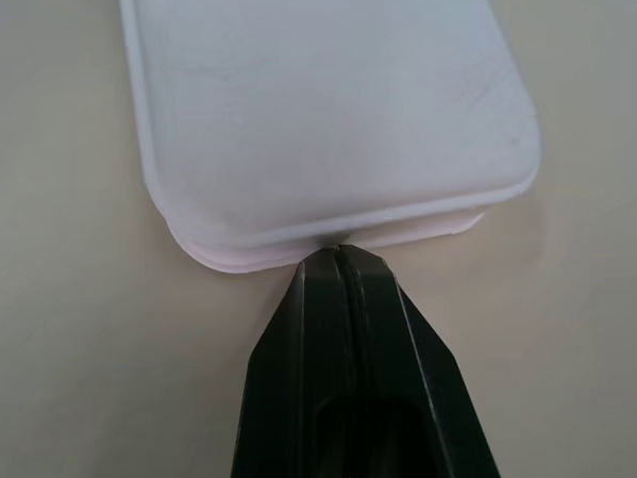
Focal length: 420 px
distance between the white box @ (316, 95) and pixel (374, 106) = 1.3 cm
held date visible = No
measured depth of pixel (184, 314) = 9.5 cm
